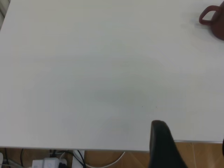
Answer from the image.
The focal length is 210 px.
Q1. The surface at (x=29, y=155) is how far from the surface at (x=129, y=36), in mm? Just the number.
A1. 1156

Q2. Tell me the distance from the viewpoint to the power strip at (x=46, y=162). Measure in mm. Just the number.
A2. 1260

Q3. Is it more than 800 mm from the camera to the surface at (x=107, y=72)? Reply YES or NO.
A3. NO

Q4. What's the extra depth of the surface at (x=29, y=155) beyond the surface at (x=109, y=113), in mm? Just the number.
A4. 909

